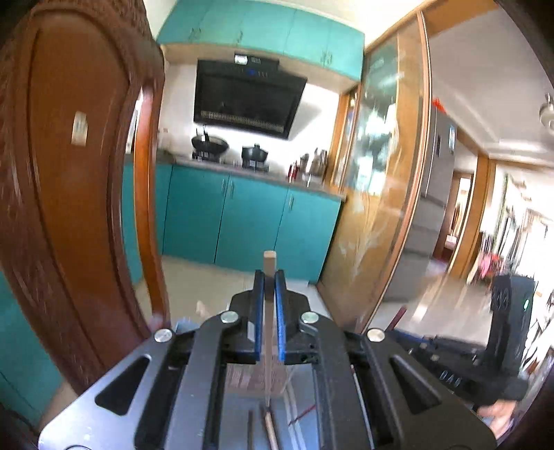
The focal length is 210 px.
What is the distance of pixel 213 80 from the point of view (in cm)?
140.9

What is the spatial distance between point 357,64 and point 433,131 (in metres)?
0.852

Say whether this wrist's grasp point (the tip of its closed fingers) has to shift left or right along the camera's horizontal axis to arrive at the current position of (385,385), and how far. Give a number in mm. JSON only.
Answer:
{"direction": "right", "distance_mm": 33}

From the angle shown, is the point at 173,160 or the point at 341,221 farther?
the point at 341,221

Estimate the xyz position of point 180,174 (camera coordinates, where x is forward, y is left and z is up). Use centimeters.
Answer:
(136.5, 60.9, 33.1)

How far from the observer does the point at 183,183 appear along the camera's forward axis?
138.2 cm

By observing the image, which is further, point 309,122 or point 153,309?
point 309,122

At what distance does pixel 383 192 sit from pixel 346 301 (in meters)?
0.693

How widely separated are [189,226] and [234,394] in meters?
1.301

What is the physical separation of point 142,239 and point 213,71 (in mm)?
1623

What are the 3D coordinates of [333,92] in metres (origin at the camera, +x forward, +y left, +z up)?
(1.780, -0.661, 1.304)

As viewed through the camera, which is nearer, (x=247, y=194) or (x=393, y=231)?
(x=393, y=231)

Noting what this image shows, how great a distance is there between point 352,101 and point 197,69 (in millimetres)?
1382

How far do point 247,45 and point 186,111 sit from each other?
2.748ft

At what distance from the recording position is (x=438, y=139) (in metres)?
1.267

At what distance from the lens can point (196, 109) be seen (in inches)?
63.36

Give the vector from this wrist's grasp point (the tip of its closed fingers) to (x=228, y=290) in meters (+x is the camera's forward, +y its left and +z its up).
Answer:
(1.225, 0.262, -0.415)

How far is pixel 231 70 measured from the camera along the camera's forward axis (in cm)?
133.9

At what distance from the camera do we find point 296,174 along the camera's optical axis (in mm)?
1892

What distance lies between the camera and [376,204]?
1111 millimetres

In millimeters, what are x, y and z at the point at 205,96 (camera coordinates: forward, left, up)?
(1521, 530, 1066)

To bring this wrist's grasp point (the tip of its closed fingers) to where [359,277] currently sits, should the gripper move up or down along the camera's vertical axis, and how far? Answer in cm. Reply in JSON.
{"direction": "down", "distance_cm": 28.2}

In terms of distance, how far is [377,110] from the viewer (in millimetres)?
1191

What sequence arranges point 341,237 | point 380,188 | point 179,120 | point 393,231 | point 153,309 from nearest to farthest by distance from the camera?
point 153,309, point 393,231, point 380,188, point 341,237, point 179,120

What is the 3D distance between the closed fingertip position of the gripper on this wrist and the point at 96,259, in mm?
179

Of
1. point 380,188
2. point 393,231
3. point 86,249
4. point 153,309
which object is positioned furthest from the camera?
point 380,188

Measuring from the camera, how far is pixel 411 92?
800mm
